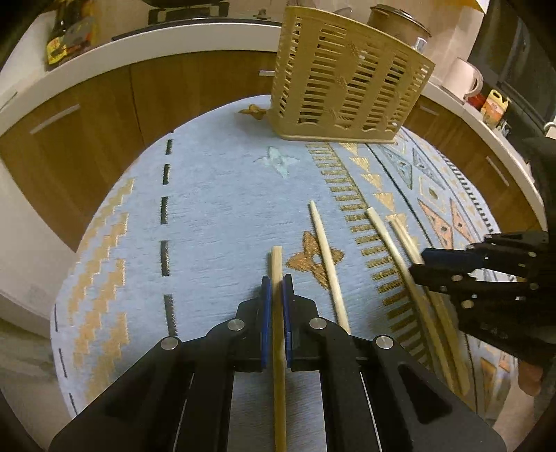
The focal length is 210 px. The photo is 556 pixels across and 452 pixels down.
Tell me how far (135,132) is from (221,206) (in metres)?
0.320

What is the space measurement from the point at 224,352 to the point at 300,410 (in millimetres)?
77

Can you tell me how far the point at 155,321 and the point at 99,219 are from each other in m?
0.103

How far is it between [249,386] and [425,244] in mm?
192

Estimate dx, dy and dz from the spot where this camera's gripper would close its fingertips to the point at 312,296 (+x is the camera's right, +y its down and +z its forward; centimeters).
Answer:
(2.3, 0.8, 0.3)

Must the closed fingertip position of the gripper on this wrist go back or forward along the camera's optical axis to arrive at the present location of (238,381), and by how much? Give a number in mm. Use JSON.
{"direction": "back", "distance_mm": 32}

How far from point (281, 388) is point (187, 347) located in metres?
0.068

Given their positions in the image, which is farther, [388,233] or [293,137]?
[293,137]

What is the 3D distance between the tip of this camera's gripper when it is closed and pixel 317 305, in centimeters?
2.9

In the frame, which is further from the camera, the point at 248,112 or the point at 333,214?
the point at 248,112

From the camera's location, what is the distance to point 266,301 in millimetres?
96

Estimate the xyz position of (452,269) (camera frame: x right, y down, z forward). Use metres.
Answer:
(0.123, 0.027, 0.111)

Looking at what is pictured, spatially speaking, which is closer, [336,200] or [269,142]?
[336,200]

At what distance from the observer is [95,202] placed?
38.3 centimetres

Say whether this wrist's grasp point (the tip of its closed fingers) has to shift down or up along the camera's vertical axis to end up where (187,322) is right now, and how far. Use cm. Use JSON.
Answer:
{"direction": "down", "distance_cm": 2.0}

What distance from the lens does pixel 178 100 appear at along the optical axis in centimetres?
29.8

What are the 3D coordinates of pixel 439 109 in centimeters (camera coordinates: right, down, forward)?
(55.5, -41.5, 48.3)

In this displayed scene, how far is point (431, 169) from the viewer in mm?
251

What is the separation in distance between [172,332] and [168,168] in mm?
138

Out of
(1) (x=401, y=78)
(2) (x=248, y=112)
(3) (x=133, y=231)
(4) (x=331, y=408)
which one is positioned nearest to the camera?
(4) (x=331, y=408)

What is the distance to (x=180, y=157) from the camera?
0.179 m

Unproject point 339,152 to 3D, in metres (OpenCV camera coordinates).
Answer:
(0.069, -0.086, 0.218)

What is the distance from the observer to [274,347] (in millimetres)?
112

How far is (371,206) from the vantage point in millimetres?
183

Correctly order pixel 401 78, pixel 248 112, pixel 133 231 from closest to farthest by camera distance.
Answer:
1. pixel 133 231
2. pixel 401 78
3. pixel 248 112

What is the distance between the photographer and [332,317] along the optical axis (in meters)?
0.127

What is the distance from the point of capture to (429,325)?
5.05 inches
